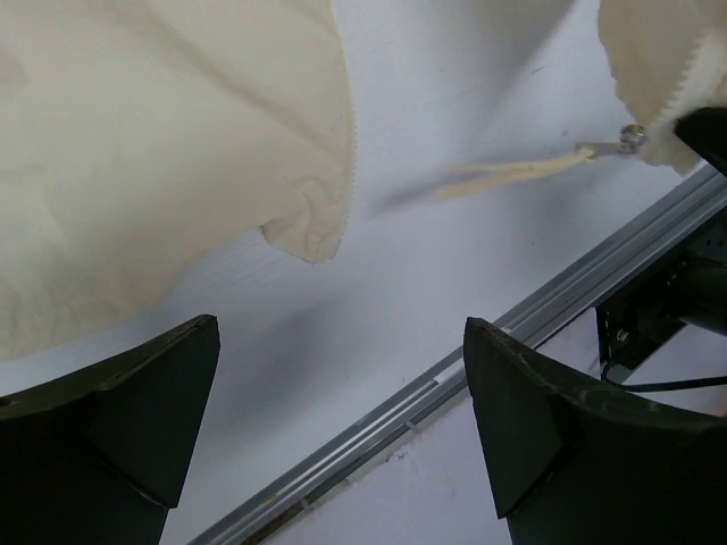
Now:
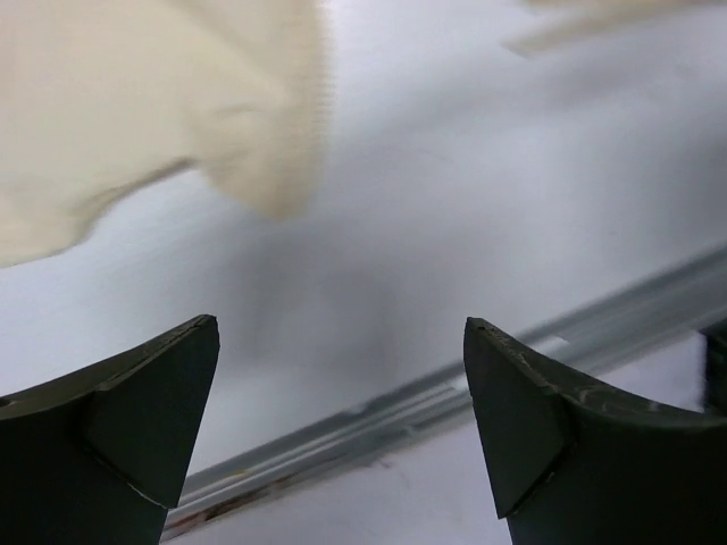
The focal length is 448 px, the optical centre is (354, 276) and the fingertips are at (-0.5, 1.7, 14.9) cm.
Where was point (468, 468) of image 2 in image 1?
[459, 447]
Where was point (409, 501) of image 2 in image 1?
[418, 485]
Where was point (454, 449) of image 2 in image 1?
[449, 431]
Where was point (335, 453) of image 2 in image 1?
[351, 459]
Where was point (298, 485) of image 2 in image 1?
[325, 494]
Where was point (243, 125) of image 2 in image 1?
[303, 192]
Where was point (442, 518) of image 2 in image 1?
[442, 494]
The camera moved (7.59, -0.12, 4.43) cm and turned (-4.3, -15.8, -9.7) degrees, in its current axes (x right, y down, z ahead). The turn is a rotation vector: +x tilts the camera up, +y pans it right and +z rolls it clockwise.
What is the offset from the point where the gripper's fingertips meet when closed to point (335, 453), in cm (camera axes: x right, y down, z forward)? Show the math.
Match in image 1: (351, 459)
Lens distortion: small
With the camera's turn undone = (351, 459) rotated by (4.3, 15.8, 9.7) degrees = (447, 433)
Shift in x = 447 - 335 = 112 px
Pixels from centre = 447 - 354 = 93 px
Depth = (focal length · move right - pixels from centre · move ahead) / shift = (448 · 7.59 - 93 · 4.43) / 112 = (3400.32 - 411.99) / 112 = 2988.33 / 112 = 26.7 cm
Right of the camera = (x - centre x) · depth / focal length = (335 - 354) · 26.7 / 448 = -1.1 cm
Down from the camera = (y - centre y) · depth / focal length = (453 - 276) · 26.7 / 448 = 10.5 cm
From the fingertips = (right, down, depth) - fingertips = (-1.1, 10.5, 26.7) - (-0.5, 1.7, 14.9) = (-0.6, 8.8, 11.8) cm
Is that point where the fingertips would close? no
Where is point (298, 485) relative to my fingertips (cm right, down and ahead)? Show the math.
Match in image 1: (325, 494)
Lens distortion: small
With the camera's turn undone = (325, 494) rotated by (4.3, 15.8, 9.7) degrees = (415, 458)
Shift in x = 415 - 298 = 117 px
Pixels from centre = 415 - 354 = 61 px
Depth = (focal length · move right - pixels from centre · move ahead) / shift = (448 · 7.59 - 61 · 4.43) / 117 = (3400.32 - 270.23) / 117 = 3130.09 / 117 = 26.8 cm
Right of the camera = (x - centre x) · depth / focal length = (298 - 354) · 26.8 / 448 = -3.4 cm
Down from the camera = (y - centre y) · depth / focal length = (485 - 276) · 26.8 / 448 = 12.5 cm
From the fingertips = (right, down, depth) - fingertips = (-3.4, 12.5, 26.8) - (-0.5, 1.7, 14.9) = (-2.9, 10.8, 11.9) cm
Is that point where the fingertips would close? no
